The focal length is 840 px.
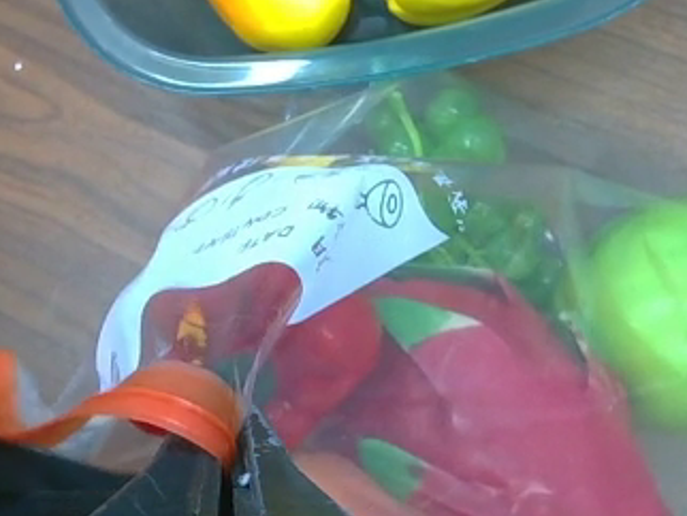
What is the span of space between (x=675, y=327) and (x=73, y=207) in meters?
0.265

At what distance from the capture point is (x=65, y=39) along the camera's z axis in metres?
0.402

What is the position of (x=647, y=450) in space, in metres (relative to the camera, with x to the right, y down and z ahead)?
(0.119, 0.077, 0.344)

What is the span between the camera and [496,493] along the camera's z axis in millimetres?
249

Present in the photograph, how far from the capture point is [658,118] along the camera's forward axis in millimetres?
353

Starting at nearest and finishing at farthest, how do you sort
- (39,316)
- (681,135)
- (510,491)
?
(510,491), (681,135), (39,316)

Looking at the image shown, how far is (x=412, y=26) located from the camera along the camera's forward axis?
0.356 meters

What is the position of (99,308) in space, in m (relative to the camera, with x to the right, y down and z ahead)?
(-0.117, 0.024, 0.391)

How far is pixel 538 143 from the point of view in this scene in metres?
0.360

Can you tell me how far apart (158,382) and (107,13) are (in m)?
0.230

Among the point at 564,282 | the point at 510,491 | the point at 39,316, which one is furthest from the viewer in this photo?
the point at 39,316

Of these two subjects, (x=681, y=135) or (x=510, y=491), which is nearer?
(x=510, y=491)

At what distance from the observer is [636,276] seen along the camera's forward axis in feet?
1.016

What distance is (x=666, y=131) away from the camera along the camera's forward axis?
352 millimetres

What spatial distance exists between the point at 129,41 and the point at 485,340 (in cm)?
16.9

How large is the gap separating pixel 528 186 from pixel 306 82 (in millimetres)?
103

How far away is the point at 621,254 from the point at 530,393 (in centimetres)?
7.8

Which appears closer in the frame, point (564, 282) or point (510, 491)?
point (510, 491)

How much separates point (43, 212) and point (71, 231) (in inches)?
0.71

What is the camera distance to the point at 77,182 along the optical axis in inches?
15.59

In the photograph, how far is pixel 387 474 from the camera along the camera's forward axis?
239 mm

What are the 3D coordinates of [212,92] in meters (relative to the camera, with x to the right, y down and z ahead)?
(-0.048, -0.059, 0.304)

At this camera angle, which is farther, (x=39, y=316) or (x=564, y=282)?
(x=39, y=316)
